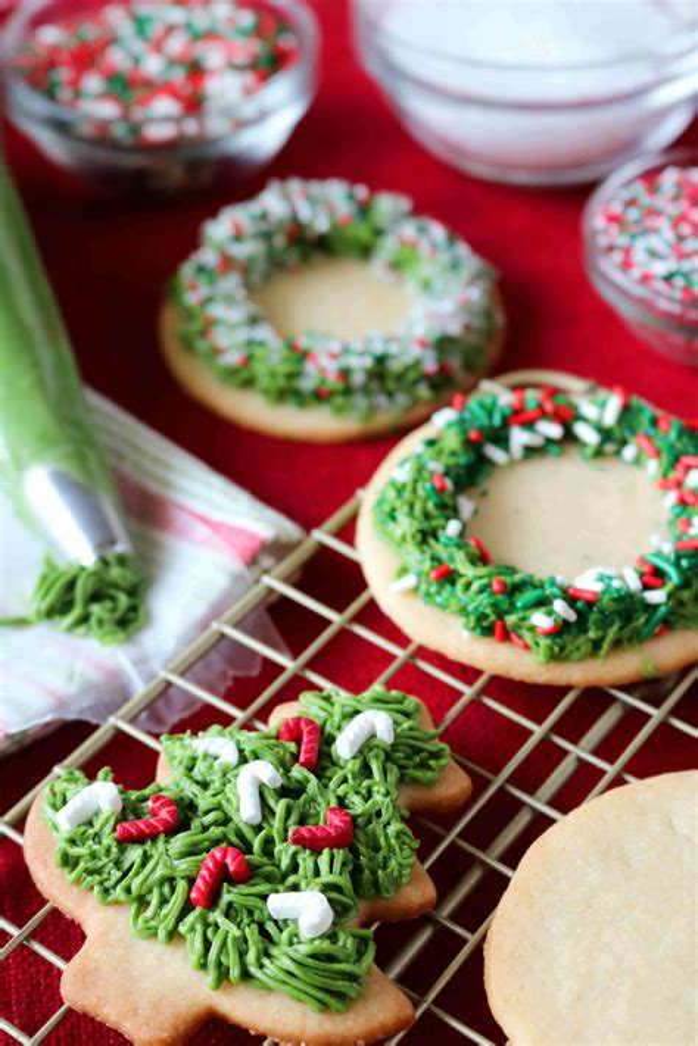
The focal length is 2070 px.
1. Please compute the straight-line distance between the christmas cookie located at (x=329, y=314) and the red sprinkle located at (x=326, y=831). (in mm) Tell me briefly.
roughly 162 millimetres
2. What depth does the camera see the red sprinkle located at (x=326, y=831) at, in mm? Tell me briefly.
The camera is 357 millimetres from the red sprinkle located at (x=326, y=831).
3. What is the depth value of pixel (x=181, y=680), in mm? Tell me briefly.
402 millimetres or so.
